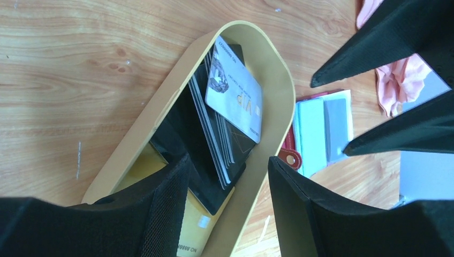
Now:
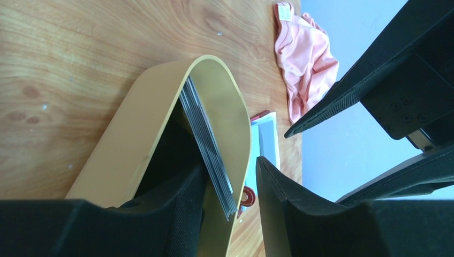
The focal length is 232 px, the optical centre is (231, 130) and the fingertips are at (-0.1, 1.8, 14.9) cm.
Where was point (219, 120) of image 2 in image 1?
[266, 85]
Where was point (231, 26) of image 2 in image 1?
[292, 2]
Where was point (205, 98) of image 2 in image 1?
[252, 66]
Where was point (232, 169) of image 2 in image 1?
[272, 124]
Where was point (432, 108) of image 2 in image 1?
out of view
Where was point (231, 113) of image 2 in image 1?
[275, 78]
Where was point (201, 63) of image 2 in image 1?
[236, 30]
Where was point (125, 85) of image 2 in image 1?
[181, 51]
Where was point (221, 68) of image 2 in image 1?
[258, 34]
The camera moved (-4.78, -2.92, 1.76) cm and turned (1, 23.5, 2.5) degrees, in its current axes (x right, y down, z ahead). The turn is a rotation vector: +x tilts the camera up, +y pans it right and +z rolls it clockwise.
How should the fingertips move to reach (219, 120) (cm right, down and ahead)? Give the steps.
Same point in image 1: (266, 85)
Lens distortion: small
Without the rotation = (266, 85) rotated by (-1, -23.5, -2.5) degrees = (167, 89)
Parallax in x = 167 − 219 = -52 px
Pixels from centre = 167 − 231 = -64 px
Depth = (focal length × move right − pixels from centre × move ahead) ÷ parallax = (232 × (-4.78) − (-64) × 1.76) ÷ (-52) = (-1108.96 − (-112.64)) ÷ (-52) = -996.32 ÷ (-52) = 19.2 cm
Right of the camera = (x − centre x) × depth ÷ focal length = (219 − 231) × 19.2 ÷ 232 = -1.0 cm
Down from the camera = (y − centre y) × depth ÷ focal length = (120 − 130) × 19.2 ÷ 232 = -0.8 cm
From the fingertips = (right, down, depth) − fingertips = (-1.0, -0.8, 19.2) − (-0.1, 1.8, 14.9) = (-0.9, -2.6, 4.3) cm
Between the fingers? no
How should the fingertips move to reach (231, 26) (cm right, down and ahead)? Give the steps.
Same point in image 1: (292, 2)
Lens distortion: small
Without the rotation = (292, 2) rotated by (-1, -23.5, -2.5) degrees = (190, 9)
Parallax in x = 190 − 231 = -41 px
Pixels from centre = 190 − 231 = -41 px
Depth = (focal length × move right − pixels from centre × move ahead) ÷ parallax = (232 × (-4.78) − (-41) × 1.76) ÷ (-41) = (-1108.96 − (-72.16)) ÷ (-41) = -1036.8 ÷ (-41) = 25.3 cm
Right of the camera = (x − centre x) × depth ÷ focal length = (231 − 231) × 25.3 ÷ 232 = 0.0 cm
Down from the camera = (y − centre y) × depth ÷ focal length = (26 − 130) × 25.3 ÷ 232 = -11.3 cm
From the fingertips = (right, down, depth) − fingertips = (0.0, -11.3, 25.3) − (-0.1, 1.8, 14.9) = (0.1, -13.1, 10.4) cm
Between the fingers? no
